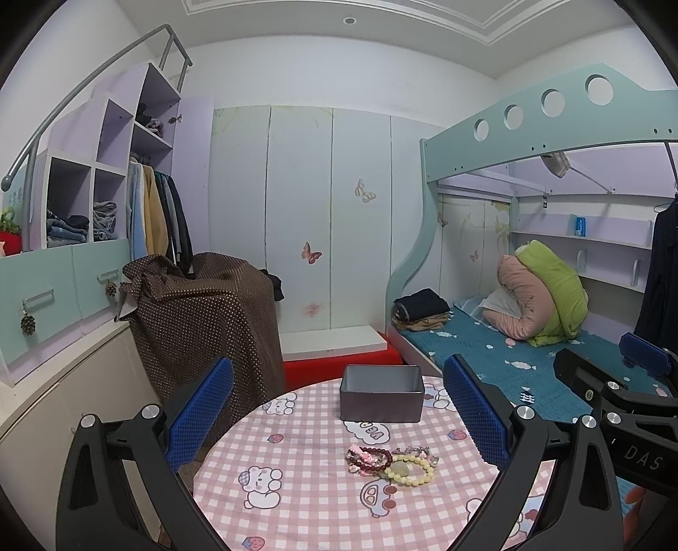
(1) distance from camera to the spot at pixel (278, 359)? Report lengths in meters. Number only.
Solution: 1.22
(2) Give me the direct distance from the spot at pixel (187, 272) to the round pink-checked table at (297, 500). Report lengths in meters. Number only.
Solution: 1.36
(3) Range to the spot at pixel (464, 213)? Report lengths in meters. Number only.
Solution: 1.77
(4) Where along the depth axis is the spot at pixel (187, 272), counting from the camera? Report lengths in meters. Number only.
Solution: 1.30
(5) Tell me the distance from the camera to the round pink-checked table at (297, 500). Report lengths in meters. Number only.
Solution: 0.25
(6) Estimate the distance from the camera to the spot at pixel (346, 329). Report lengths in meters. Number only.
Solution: 1.71
